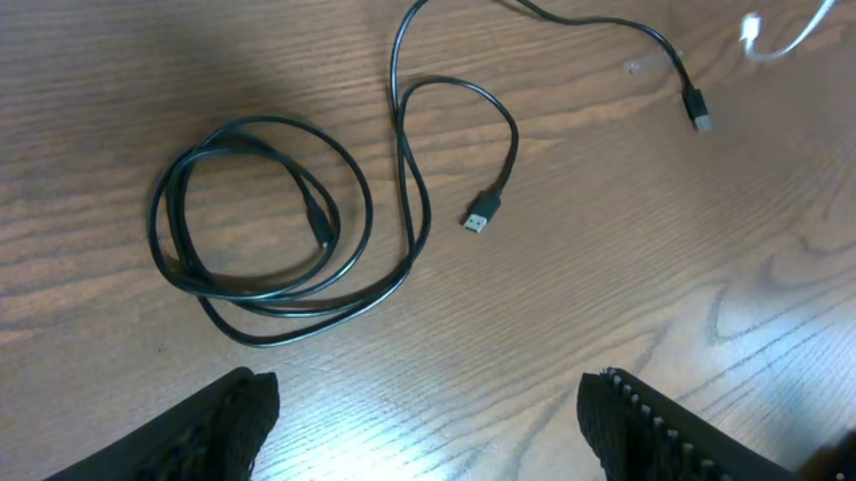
Input: Give the depth of the small plug at (x=486, y=205) relative to the camera. Reply in plain English.
Output: Relative to the camera, the small plug at (x=486, y=205) sits at a depth of 319 mm.
Input: Which way is the small plug at (x=486, y=205) from the fingertips, left or right, and how far? Reply in plain English.
Output: Compared with the fingertips, the small plug at (x=486, y=205) sits off to the side by 40 mm right.
